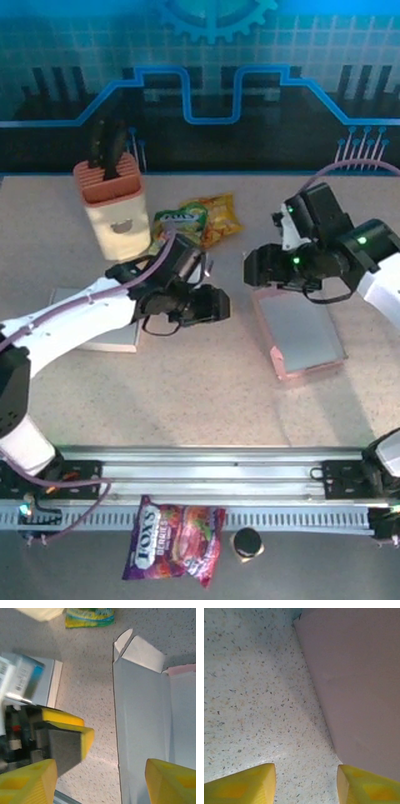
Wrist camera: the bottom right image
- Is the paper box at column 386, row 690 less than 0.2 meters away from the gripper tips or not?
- Yes.
